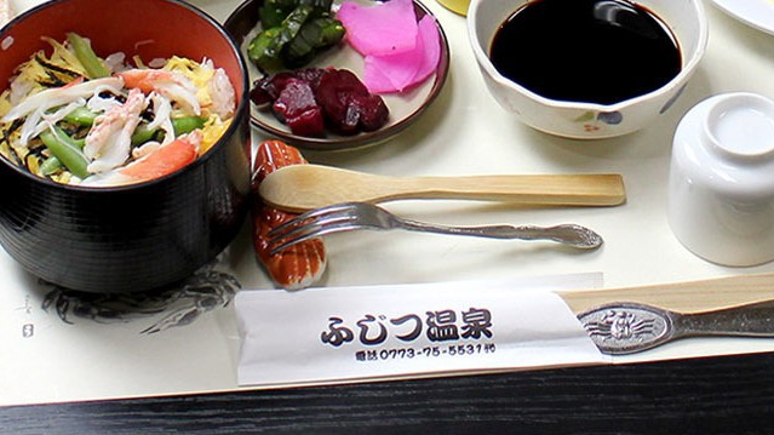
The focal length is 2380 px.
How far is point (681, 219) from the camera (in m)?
0.940
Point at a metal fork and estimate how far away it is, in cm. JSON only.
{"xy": [391, 221], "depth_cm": 93.9}
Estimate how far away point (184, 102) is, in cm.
94.0
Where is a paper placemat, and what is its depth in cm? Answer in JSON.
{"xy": [426, 148], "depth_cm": 98.3}
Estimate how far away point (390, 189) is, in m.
0.953
